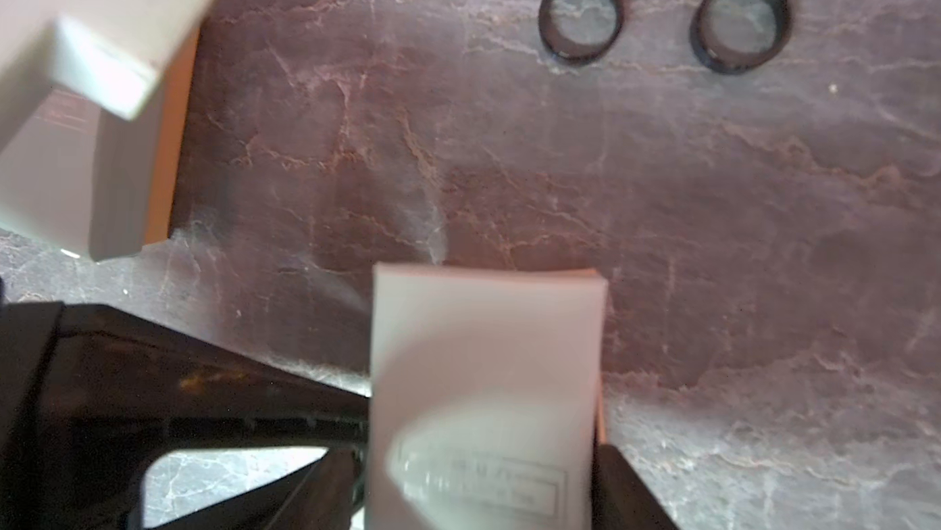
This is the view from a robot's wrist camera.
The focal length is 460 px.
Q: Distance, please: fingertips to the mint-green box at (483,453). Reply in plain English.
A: From the fingertips, the distance to the mint-green box at (483,453) comes to 0.8 cm.
